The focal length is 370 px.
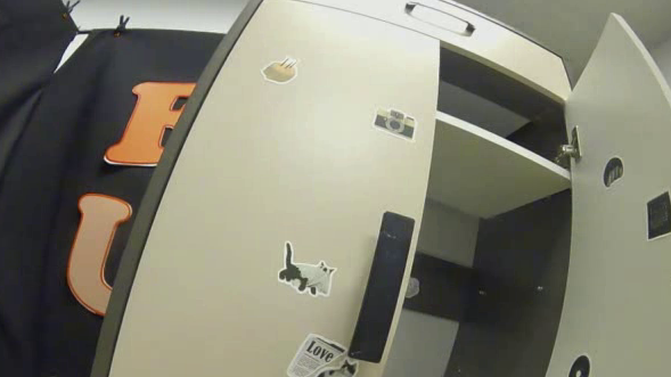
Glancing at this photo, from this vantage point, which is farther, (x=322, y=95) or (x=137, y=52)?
(x=137, y=52)

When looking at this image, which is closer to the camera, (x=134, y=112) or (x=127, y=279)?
(x=127, y=279)

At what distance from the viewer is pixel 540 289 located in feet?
1.576

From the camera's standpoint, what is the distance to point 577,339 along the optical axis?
0.359m

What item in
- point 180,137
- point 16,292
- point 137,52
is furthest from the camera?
point 137,52

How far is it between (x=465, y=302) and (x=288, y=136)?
54.9 centimetres

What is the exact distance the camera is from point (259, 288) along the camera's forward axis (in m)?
0.315

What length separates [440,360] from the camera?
25.75 inches

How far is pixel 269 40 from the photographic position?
0.429m

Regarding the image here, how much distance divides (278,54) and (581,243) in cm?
48.3

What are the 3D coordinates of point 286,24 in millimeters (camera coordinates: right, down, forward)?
(-54, -256, 447)

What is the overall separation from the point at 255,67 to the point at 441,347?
662mm

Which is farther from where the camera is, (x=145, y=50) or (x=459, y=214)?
(x=145, y=50)

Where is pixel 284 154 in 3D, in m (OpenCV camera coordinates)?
(-0.051, -0.040, 0.369)

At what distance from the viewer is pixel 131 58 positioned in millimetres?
946

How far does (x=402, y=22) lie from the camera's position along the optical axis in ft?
1.623

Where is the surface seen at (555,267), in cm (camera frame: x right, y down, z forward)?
(33.4, 11.0, 46.4)

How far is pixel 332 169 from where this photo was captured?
37.4 centimetres

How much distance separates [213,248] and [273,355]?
128 mm

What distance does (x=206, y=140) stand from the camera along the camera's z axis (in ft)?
1.176

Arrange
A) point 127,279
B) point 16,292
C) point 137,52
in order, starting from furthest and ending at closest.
1. point 137,52
2. point 16,292
3. point 127,279

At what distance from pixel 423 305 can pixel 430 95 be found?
0.463 meters

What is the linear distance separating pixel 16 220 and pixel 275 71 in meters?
0.794
